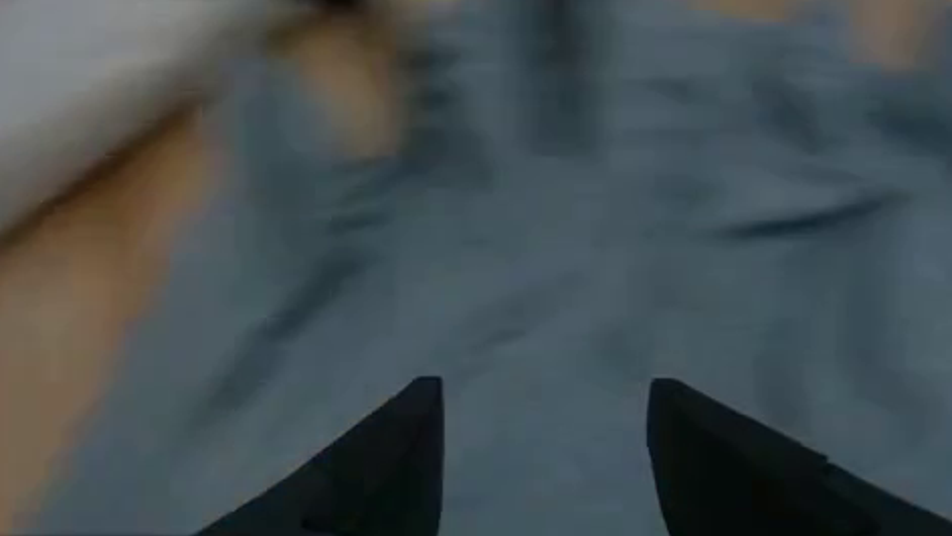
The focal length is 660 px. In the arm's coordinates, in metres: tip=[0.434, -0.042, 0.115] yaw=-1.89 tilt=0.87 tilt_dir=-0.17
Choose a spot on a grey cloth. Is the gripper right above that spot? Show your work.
Grey cloth: pixel (769, 221)
Going straight down, the gripper lands at: (594, 529)
Error right in the image ≈ 0.073 m
Error up in the image ≈ 0.106 m
Image right, in the arm's axes = (cos(yaw), sin(yaw)) = (cos(-1.89), sin(-1.89)) = (-0.314, -0.949)
Image up, in the arm's axes = (-sin(yaw), cos(yaw)) = (0.949, -0.314)
Move = error right × image right + error up × image up = 0.073 × (-0.314, -0.949) + 0.106 × (0.949, -0.314) = (0.078, -0.103) m
Goal = tip + move = (0.434, -0.042) + (0.078, -0.103) = (0.512, -0.145) m
Length of the move = √(0.078² + (-0.103)²) = 0.129 m
Lined up (within 0.02 m)? 0.129 ≥ 0.02, so no
